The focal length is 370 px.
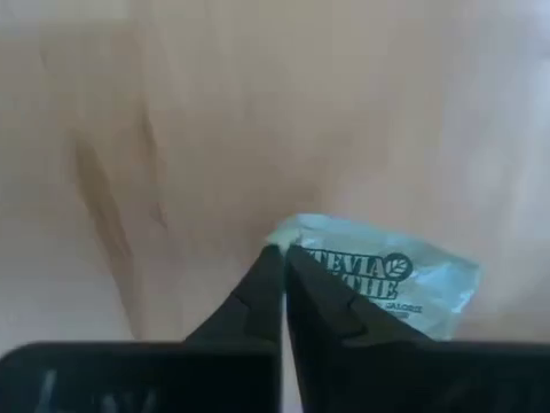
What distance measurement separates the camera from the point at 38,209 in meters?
0.083

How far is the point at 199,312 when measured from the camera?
11.4 centimetres

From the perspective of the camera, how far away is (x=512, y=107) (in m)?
0.145

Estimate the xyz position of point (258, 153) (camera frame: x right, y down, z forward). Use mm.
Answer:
(-5, -15, 105)

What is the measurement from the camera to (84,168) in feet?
0.279

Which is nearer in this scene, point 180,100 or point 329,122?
point 180,100

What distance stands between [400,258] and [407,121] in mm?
44

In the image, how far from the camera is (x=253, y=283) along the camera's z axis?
7.7 cm

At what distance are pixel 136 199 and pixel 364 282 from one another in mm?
72

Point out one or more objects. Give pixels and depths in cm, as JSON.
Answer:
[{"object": "Stevia packet", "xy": [390, 288], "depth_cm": 11.9}]

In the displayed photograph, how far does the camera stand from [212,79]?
92 mm

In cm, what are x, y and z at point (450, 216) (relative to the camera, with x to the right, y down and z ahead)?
(6.8, 0.4, 15.1)

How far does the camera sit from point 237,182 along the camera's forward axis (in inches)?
4.12

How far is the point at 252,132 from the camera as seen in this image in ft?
0.334

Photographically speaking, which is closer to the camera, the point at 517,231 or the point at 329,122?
the point at 329,122

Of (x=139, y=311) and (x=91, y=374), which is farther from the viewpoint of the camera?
(x=139, y=311)

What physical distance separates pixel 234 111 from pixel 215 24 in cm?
2.1
